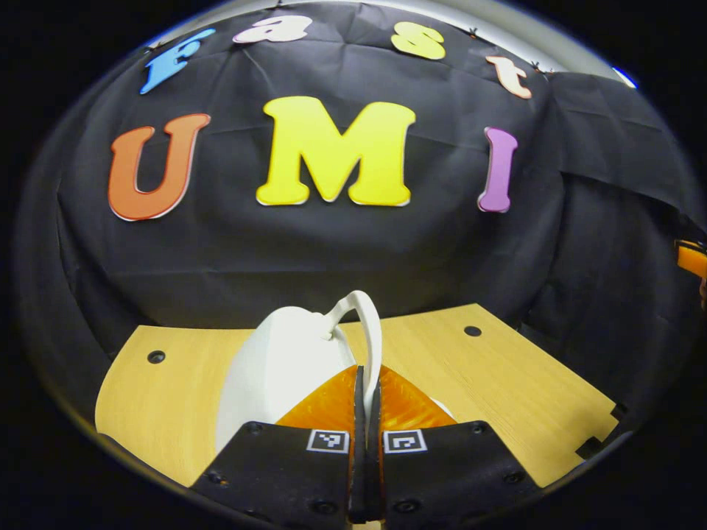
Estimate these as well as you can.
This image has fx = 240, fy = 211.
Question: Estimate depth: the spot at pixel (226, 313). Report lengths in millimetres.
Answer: About 497 millimetres.

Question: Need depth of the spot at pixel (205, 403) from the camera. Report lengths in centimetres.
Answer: It's roughly 29 centimetres from the lens.

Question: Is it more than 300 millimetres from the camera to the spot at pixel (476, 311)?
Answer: yes

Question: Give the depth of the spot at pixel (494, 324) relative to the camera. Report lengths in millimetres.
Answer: About 581 millimetres.

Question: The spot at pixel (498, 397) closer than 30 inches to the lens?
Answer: yes

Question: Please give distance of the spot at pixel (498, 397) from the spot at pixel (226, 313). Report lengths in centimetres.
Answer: ~64 centimetres

